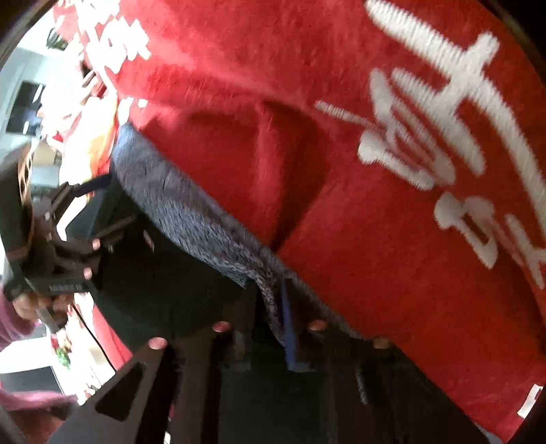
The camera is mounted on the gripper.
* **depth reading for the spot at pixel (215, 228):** 5.0 inches
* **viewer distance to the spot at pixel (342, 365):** 2.2 inches
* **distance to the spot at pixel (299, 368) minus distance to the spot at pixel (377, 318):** -2.3 inches
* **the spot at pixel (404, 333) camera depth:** 4.4 inches
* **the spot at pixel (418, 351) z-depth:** 4.0 inches
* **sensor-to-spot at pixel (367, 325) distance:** 4.9 inches
